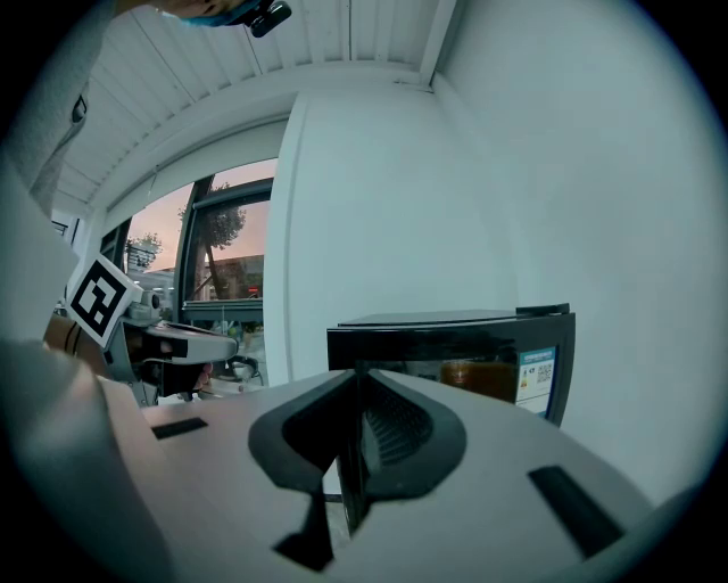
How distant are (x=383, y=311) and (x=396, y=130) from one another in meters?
0.97

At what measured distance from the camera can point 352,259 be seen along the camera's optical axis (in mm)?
668

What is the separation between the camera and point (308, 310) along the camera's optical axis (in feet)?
2.13

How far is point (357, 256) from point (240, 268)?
0.82 meters

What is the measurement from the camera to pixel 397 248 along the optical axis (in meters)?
0.67

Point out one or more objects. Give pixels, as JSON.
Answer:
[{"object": "label", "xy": [537, 377]}]

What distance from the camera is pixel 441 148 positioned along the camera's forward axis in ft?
2.41

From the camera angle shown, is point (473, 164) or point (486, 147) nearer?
point (486, 147)

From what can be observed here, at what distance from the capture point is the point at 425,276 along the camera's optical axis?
0.66m

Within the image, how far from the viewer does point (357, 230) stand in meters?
0.68

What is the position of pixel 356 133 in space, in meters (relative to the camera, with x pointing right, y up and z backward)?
(-0.043, 0.826, -0.742)

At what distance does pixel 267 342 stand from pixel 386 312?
1.591ft

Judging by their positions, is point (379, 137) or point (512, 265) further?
point (379, 137)

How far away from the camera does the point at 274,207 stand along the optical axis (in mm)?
680

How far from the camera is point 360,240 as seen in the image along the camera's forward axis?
2.219 feet

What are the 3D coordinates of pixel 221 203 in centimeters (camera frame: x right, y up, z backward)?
(-104.9, 61.5, -96.6)

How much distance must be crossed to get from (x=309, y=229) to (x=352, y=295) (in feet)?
1.08

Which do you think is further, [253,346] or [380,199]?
[253,346]
